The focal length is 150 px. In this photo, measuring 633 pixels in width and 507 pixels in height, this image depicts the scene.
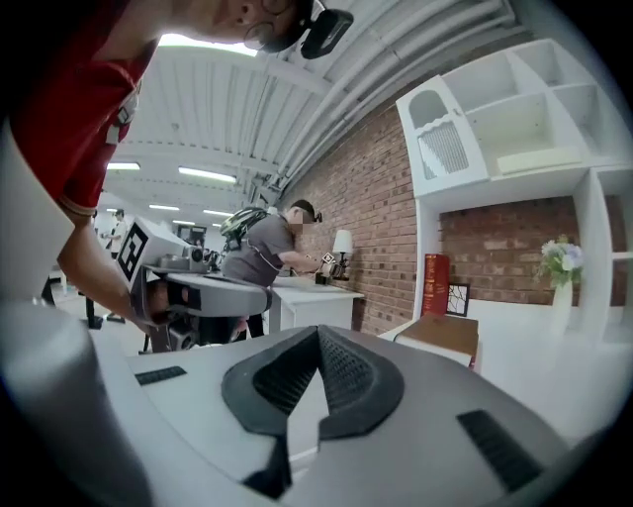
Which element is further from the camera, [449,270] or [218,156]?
[218,156]

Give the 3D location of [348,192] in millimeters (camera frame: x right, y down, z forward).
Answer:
(306, -599, 1427)

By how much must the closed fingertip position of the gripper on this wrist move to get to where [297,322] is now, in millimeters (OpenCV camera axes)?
(-124, 385, 769)

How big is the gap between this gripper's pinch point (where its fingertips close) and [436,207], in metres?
0.809

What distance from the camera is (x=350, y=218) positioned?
1.379 m

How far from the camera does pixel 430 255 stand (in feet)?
1.723

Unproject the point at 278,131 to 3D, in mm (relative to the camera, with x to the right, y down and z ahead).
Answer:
(-612, -1861, 1890)

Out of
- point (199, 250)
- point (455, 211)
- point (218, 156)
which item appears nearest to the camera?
point (199, 250)

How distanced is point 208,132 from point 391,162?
2.634m

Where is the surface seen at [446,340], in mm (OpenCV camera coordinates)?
(248, 170, 210)

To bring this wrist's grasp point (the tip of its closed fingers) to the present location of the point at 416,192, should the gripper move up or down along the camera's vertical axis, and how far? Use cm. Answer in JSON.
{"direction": "up", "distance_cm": 30.5}

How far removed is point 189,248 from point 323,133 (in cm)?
202.4

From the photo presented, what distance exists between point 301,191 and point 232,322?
2.711m

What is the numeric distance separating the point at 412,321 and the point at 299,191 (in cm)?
266.8

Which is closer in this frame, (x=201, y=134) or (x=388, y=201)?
(x=388, y=201)

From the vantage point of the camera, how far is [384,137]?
104.0 cm

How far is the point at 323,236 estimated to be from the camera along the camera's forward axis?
176.6cm

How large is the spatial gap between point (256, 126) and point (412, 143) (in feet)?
7.321

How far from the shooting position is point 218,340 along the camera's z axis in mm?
136

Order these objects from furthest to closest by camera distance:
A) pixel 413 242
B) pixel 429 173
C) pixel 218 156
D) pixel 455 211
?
pixel 218 156 > pixel 413 242 > pixel 455 211 > pixel 429 173

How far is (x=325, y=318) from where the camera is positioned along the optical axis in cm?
97.8

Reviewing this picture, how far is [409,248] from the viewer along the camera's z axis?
2.828 ft

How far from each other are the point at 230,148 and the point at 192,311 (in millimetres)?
3116

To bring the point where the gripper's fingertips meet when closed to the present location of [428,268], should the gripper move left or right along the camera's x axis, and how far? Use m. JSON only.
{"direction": "right", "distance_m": 0.457}

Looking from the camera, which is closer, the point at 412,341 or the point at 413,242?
the point at 412,341

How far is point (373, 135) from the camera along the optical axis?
114.4cm

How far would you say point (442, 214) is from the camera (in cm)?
68.1
